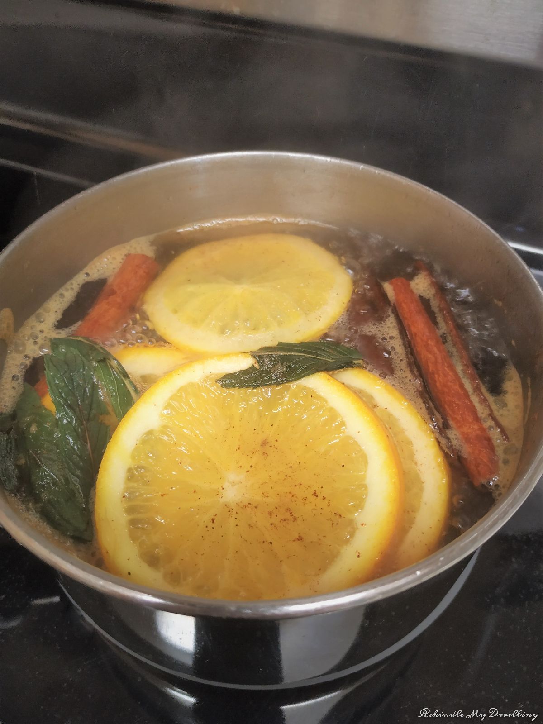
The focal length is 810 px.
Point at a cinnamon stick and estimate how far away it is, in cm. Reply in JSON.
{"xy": [445, 384], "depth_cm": 23.1}
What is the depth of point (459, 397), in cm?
22.8
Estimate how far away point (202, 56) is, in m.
0.284
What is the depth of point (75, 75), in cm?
29.6
